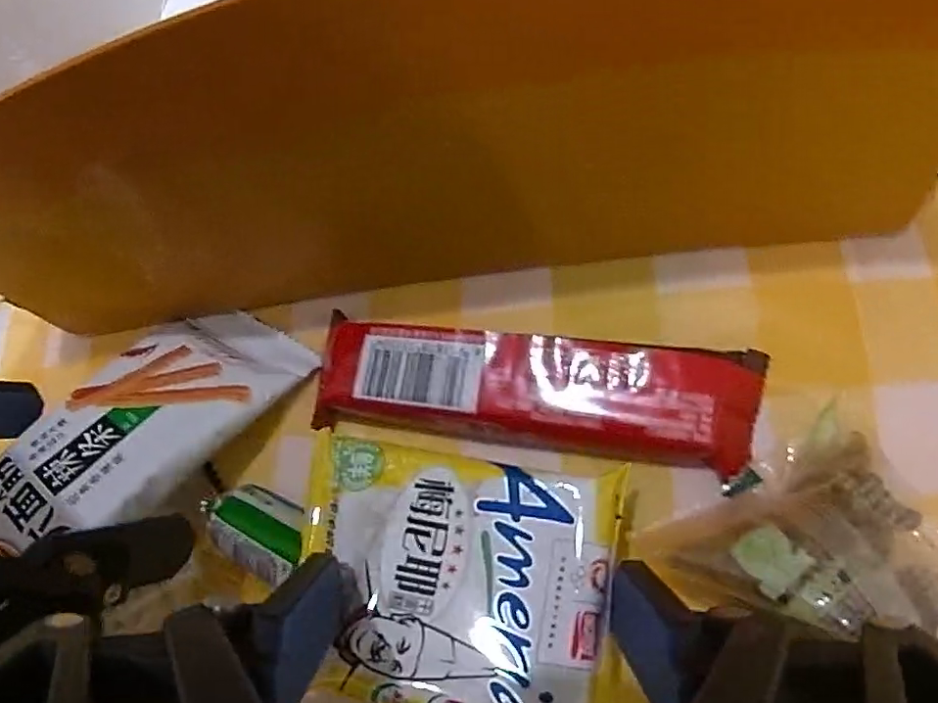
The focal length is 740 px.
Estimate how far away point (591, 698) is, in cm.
12.8
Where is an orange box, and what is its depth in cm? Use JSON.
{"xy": [307, 19], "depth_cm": 11.5}
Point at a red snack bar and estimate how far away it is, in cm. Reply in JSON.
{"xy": [683, 407], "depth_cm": 17.1}
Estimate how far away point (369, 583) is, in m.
0.14
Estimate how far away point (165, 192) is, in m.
0.16
